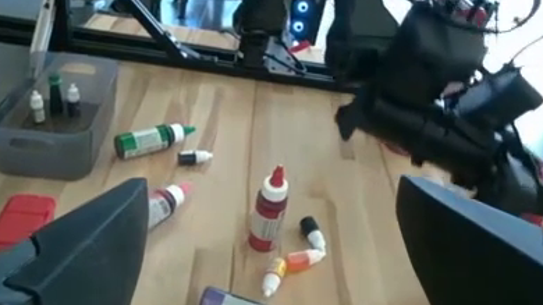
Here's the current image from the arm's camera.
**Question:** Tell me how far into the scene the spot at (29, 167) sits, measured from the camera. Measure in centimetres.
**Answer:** Roughly 54.9 centimetres.

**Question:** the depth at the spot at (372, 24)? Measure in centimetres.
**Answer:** Roughly 44.7 centimetres.

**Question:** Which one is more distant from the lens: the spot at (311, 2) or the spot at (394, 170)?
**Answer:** The spot at (311, 2).

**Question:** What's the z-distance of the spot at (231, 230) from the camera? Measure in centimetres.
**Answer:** Roughly 56.2 centimetres.

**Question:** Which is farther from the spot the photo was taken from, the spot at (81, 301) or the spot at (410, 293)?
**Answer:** The spot at (410, 293).

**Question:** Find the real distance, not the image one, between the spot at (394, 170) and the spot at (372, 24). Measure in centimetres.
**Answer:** Roughly 31.9 centimetres.

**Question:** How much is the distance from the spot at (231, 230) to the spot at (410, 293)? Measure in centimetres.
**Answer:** Roughly 21.7 centimetres.

